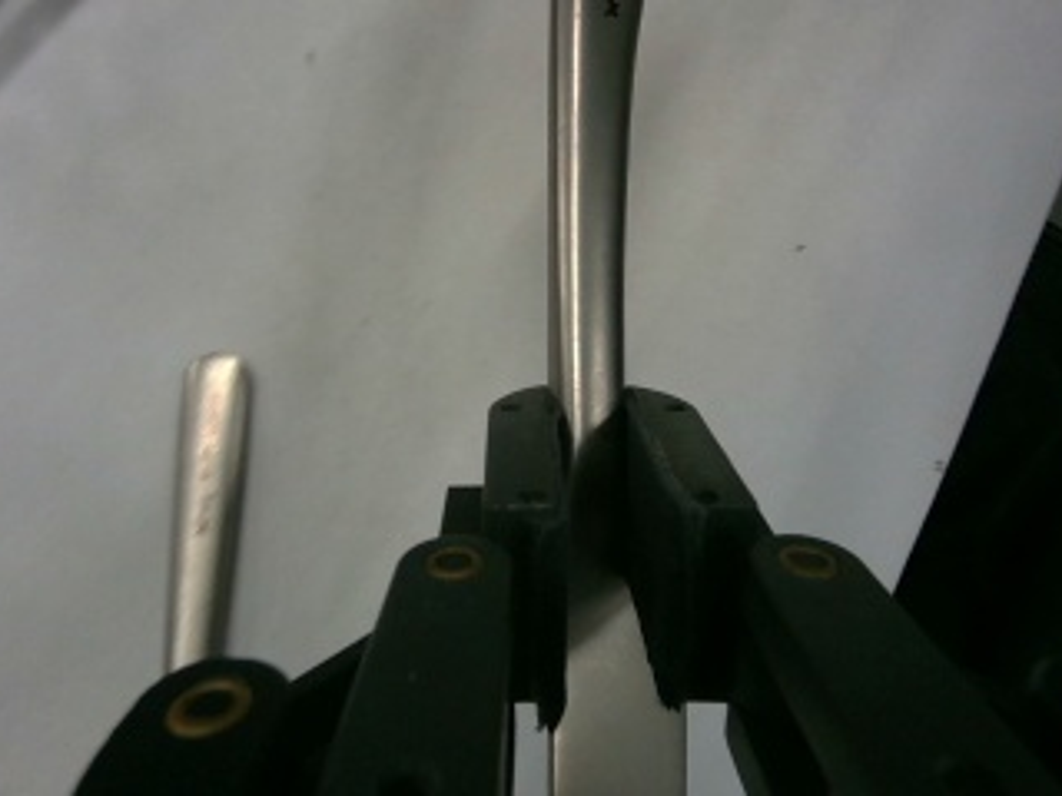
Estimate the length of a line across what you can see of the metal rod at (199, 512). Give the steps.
True size ≈ 1.2 cm
Edges: (178, 511), (238, 515)
Apparent size = √((238 - 178)² + (515 - 511)²) = 60 px
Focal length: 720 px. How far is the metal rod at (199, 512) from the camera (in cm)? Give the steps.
Distance = focal length × true size / apparent size = 720 × 1.2 / 60 = 14.4 cm
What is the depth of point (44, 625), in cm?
14.0
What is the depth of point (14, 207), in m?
0.154
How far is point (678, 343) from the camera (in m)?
0.179
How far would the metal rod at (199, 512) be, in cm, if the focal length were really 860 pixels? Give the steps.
Distance = focal length × true size / apparent size = 860 × 1.2 / 60 = 17.2 cm
